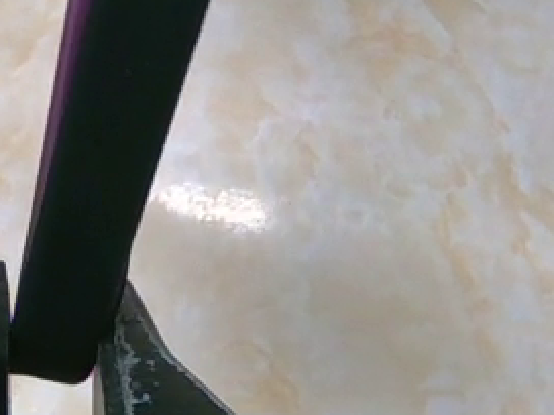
[request] Estimate the distance that separates the surface at x=381, y=369 and the surface at x=524, y=293.
[reply] 73 millimeters.
[request] Say whether the surface at x=60, y=302 sits closer to the lens than the surface at x=489, y=106 does.
[reply] Yes.
[request] Is the surface at x=390, y=29 nearer to the camera than the surface at x=381, y=369, or the other way round?
[reply] The surface at x=381, y=369.
[request] Depth estimate for the surface at x=292, y=304, please.
[reply] 403 millimeters.
[request] More than 1000 millimeters between the camera and the surface at x=524, y=281?
[reply] No.
